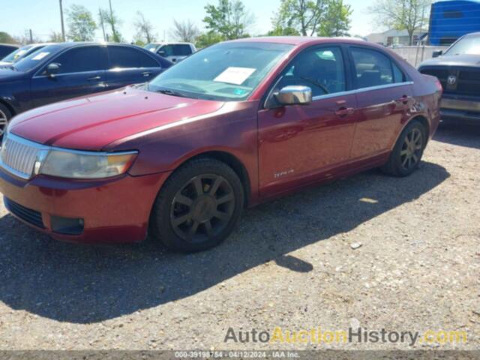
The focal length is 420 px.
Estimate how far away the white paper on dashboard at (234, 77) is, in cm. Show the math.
Edge pixels: (213, 80), (256, 69)
True size ≈ 37.6 cm
Apparent size = √((256 − 213)² + (80 − 69)²) = 44 px
Depth = focal length × true size ÷ apparent size = 420 × 37.6 ÷ 44 = 358.9 cm
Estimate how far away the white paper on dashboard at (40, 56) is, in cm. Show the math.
Edge pixels: (33, 59), (48, 52)
True size ≈ 27.8 cm
Apparent size = √((48 − 33)² + (59 − 52)²) = 17 px
Depth = focal length × true size ÷ apparent size = 420 × 27.8 ÷ 17 = 686.8 cm
